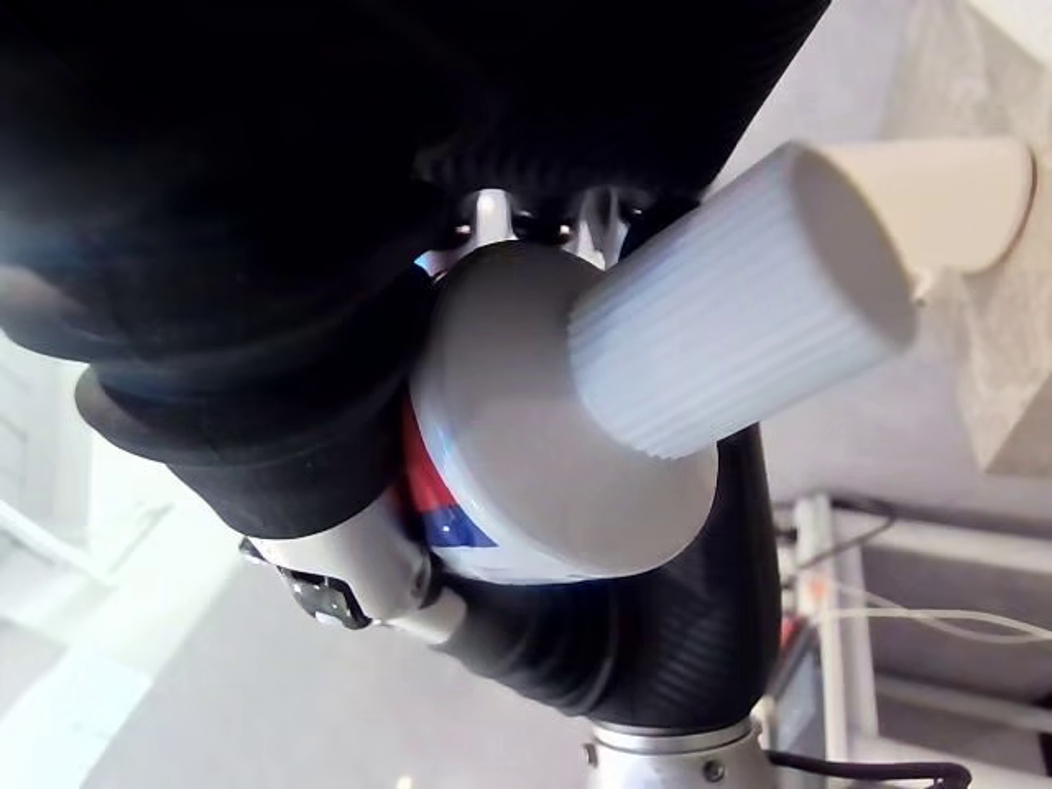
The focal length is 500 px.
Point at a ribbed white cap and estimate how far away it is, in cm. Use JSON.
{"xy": [768, 296], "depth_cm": 7.6}
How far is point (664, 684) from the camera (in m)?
0.155
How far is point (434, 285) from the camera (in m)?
0.088
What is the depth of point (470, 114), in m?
0.079
